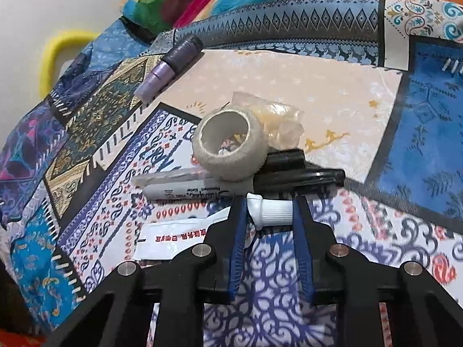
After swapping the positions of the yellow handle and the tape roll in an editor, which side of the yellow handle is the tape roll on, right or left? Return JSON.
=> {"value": "left"}
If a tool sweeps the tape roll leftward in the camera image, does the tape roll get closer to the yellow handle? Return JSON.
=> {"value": "yes"}
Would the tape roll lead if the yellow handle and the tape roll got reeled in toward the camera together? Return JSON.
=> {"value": "yes"}
